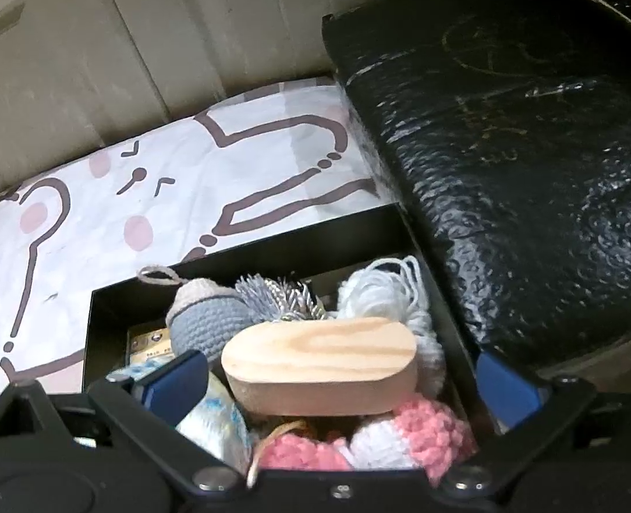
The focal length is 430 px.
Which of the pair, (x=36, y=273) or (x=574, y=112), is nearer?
(x=574, y=112)

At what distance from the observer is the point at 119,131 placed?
17.99 inches

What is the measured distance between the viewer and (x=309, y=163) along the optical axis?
37.4 centimetres

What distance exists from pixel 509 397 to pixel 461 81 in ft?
0.770

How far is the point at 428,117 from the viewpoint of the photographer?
25.9 cm

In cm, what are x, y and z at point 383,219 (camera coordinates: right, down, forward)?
(3.9, -2.2, 25.0)

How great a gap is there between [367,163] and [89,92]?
317 mm

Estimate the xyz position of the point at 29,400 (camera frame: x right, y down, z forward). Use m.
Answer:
(-0.063, 0.031, 0.075)

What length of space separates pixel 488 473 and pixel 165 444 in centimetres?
5.3

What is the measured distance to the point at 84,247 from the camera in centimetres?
37.5

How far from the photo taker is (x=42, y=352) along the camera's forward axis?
0.314 m

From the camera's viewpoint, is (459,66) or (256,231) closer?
(459,66)

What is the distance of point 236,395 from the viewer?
0.193 m

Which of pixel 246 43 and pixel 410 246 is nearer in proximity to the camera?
pixel 410 246

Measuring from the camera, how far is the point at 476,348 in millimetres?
183

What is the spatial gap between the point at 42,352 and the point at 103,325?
0.131 m

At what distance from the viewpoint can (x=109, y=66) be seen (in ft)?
1.281

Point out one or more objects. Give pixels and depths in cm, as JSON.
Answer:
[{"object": "white tassel", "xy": [395, 294], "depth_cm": 22.2}, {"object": "black bubble-wrapped package", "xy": [541, 169], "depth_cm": 21.4}, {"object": "wooden block", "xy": [322, 364], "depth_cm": 18.6}, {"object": "cartoon-print mat", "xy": [63, 244], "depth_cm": 38.6}, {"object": "grey crochet toy", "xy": [206, 317], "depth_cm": 22.0}]
